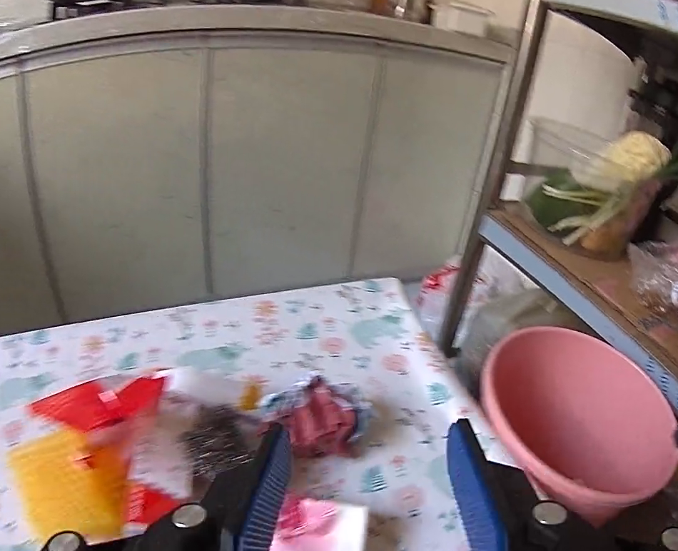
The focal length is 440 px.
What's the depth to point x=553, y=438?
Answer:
472 millimetres
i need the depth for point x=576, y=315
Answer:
512 millimetres
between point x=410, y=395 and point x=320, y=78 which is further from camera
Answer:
Point x=320, y=78
